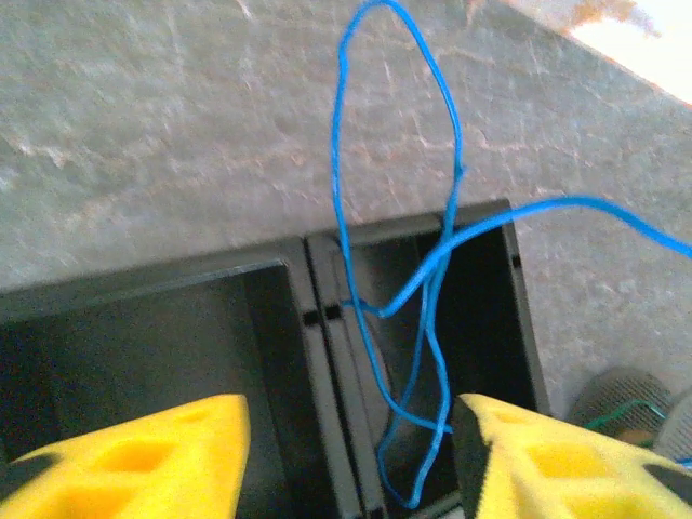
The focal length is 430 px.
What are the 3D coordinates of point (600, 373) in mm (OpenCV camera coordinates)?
(230, 100, 372)

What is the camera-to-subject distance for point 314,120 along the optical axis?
0.881 feet

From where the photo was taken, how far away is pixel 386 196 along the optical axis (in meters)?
0.288

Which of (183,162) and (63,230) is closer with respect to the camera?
(63,230)

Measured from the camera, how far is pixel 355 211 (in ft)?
0.908

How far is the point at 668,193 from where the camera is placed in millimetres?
441

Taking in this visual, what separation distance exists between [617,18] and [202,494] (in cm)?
47.0

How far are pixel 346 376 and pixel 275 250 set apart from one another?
0.199ft

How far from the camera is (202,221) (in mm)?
235

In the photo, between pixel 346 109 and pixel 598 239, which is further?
pixel 598 239

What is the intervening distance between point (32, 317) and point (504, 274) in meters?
0.209

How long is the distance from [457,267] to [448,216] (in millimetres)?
61

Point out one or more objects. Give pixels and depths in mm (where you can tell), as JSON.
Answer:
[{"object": "thin blue wire", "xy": [337, 195]}, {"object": "black plastic tray", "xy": [319, 368], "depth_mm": 174}]

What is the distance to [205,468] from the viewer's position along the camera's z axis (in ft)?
0.240

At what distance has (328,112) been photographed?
0.896ft

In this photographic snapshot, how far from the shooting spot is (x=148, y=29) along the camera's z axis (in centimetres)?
22.9

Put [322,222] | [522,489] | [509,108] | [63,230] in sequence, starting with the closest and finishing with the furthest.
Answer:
[522,489] → [63,230] → [322,222] → [509,108]

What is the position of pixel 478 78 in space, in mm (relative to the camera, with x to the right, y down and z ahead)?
(109, -144, 334)
